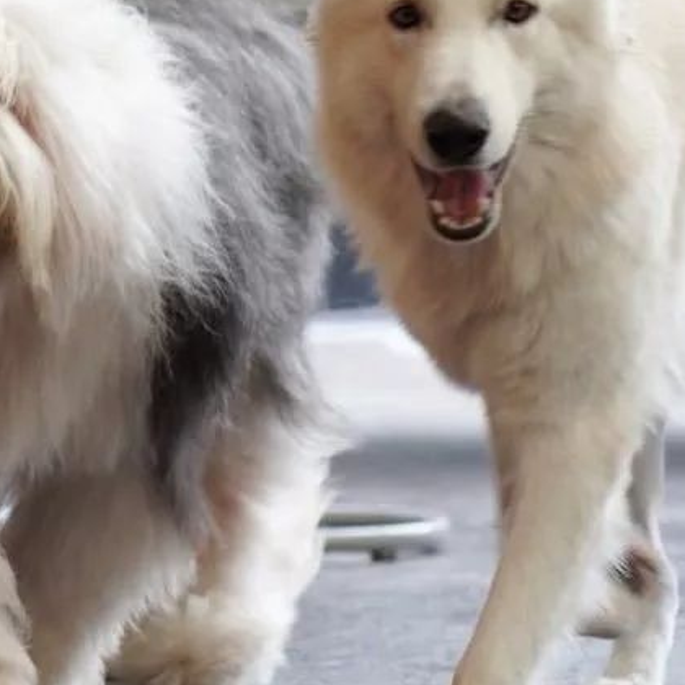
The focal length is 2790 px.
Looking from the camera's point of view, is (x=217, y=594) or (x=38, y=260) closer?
(x=38, y=260)

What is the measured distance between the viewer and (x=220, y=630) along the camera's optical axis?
3971 mm

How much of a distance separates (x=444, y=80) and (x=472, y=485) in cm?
390

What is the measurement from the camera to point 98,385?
353 centimetres

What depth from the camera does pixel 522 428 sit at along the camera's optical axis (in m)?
3.27

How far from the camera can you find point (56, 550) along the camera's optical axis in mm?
3693

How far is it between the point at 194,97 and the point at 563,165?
2.16 ft

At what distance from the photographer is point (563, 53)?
126 inches

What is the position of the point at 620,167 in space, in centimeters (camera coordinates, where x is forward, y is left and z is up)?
(324, -32, 20)

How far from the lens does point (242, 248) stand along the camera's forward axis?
3.69 meters

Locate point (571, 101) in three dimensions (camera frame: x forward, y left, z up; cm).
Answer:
(321, -26, 28)

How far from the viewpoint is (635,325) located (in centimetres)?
326

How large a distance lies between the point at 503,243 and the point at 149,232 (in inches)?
19.0

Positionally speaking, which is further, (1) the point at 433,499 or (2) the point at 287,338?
(1) the point at 433,499

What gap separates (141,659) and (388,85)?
1.15 meters

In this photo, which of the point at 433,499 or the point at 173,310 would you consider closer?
the point at 173,310

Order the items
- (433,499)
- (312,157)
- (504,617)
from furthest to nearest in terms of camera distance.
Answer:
(433,499) > (312,157) > (504,617)

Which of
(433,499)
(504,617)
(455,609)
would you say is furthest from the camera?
(433,499)

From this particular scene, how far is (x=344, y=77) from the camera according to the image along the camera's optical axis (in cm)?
325

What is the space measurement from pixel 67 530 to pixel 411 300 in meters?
0.63

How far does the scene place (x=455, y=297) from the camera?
10.8 ft

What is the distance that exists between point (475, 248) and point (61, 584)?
802 millimetres

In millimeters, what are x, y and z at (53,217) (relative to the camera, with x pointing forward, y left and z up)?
(3330, 345, 149)
